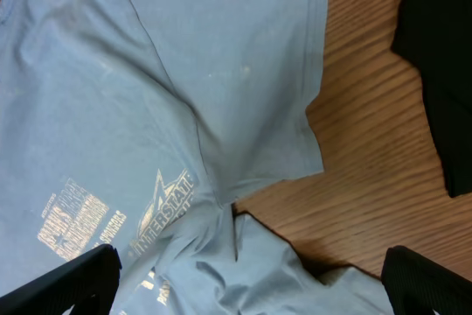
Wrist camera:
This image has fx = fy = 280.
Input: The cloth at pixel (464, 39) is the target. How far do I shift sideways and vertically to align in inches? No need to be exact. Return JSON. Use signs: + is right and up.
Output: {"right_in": 6, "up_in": 2}
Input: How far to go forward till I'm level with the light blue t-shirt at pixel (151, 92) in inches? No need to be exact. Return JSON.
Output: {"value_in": 7}
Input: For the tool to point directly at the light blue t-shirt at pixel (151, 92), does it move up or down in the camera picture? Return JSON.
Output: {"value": "up"}
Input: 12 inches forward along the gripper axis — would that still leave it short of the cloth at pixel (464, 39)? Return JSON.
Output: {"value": false}
